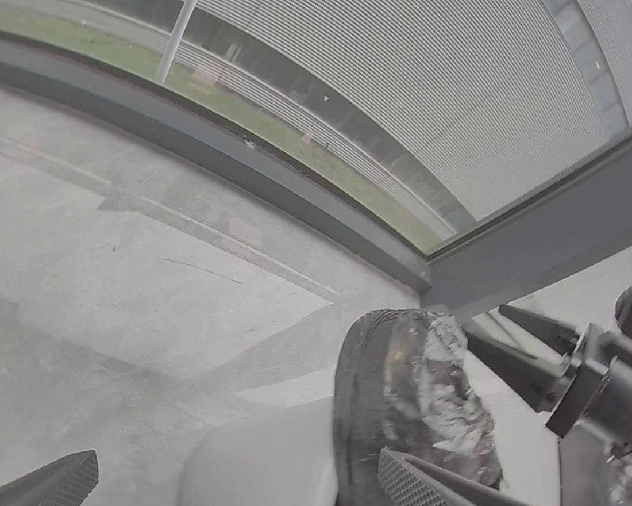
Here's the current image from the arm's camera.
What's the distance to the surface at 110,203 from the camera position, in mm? About 344 mm.
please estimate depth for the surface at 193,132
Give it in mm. About 453 mm.
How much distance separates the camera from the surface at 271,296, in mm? About 456 mm.
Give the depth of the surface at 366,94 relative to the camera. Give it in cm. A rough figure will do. About 47 cm.
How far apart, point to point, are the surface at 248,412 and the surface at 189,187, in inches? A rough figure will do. About 14 in.
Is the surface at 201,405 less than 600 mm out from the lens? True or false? True.
